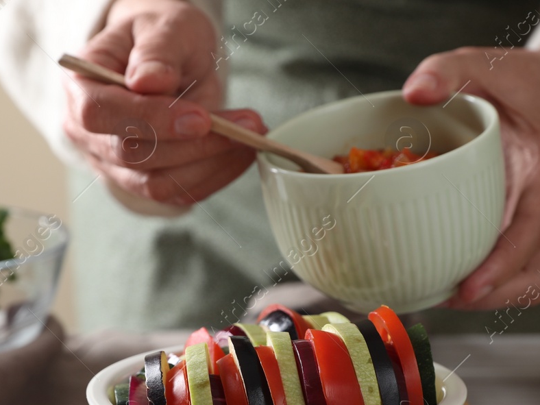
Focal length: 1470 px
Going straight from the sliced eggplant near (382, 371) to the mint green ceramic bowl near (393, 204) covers 11.0 cm.
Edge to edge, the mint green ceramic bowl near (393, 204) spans 12.5 cm.
